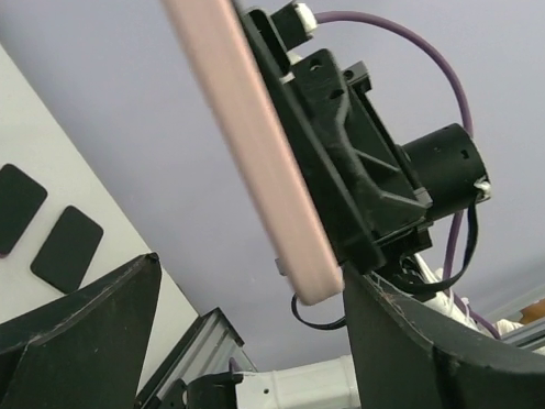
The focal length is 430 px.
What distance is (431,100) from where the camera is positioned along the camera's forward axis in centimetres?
72.7

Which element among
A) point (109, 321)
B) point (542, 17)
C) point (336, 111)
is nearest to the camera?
point (109, 321)

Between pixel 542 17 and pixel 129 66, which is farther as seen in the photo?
pixel 129 66

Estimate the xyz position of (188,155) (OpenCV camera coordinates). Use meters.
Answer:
(-0.155, -0.090, 0.799)

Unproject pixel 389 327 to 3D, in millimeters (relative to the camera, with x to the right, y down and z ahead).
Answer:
(25, 26, 92)

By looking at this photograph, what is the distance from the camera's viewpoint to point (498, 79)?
70.4 cm

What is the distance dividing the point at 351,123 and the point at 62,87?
75.8 cm

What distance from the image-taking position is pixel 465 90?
715mm

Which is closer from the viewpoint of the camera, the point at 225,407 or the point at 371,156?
the point at 371,156

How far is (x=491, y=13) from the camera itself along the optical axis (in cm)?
68.3

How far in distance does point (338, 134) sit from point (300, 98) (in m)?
0.074

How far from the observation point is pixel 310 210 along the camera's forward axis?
0.097 metres

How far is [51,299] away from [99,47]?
0.466m

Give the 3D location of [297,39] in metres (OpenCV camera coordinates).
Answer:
(0.015, -0.097, 0.258)

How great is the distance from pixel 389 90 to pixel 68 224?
55.8 centimetres

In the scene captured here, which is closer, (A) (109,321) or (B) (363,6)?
(A) (109,321)

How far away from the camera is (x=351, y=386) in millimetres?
511

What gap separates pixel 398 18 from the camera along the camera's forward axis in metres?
0.702

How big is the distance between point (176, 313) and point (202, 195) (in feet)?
0.727

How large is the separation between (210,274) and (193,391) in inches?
13.09

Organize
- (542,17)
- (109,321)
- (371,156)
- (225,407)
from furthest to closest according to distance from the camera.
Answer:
(542,17) > (225,407) > (371,156) > (109,321)

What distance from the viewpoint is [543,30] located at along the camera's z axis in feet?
2.229

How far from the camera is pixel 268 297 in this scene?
0.844m
